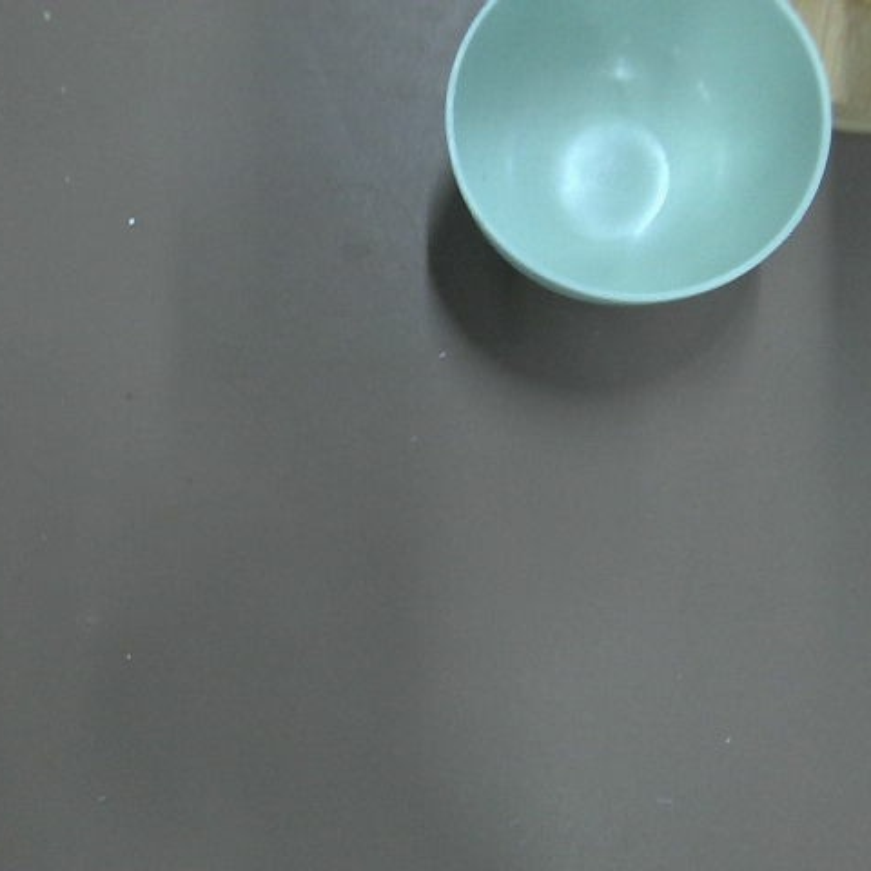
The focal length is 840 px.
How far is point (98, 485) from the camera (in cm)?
35.1
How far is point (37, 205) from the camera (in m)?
0.363
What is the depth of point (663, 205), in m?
0.342
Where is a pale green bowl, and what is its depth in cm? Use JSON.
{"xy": [641, 140], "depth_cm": 34.6}
